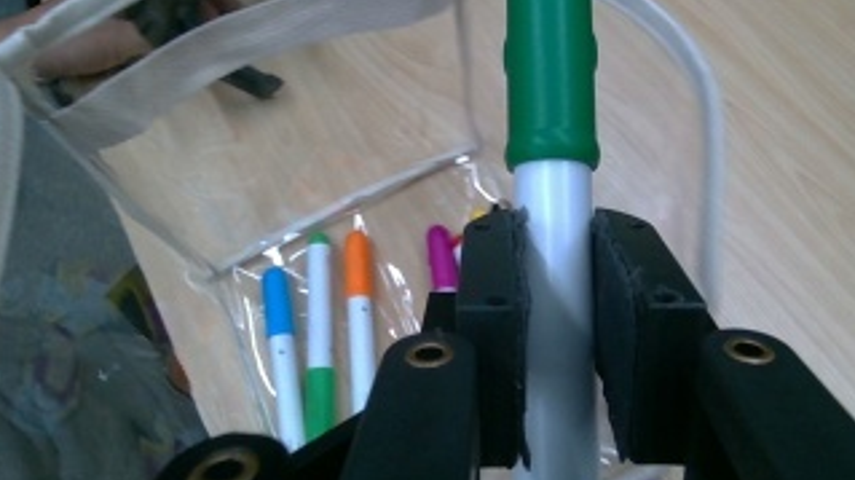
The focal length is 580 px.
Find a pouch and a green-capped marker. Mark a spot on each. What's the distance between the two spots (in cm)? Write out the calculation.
Pouch: pixel (261, 17), depth: about 27.6 cm
Green-capped marker: pixel (553, 68), depth: about 12.6 cm
Offset across the image: about 14.1 cm
Depth offset = 27.6 - 12.6 = 15.0 cm
Distance = sqrt(offset across the image^2 + depth offset^2) = sqrt(14.1^2 + 15.0^2) = 20.6 cm
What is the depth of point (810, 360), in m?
0.35
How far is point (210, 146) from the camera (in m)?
0.43
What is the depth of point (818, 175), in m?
0.41
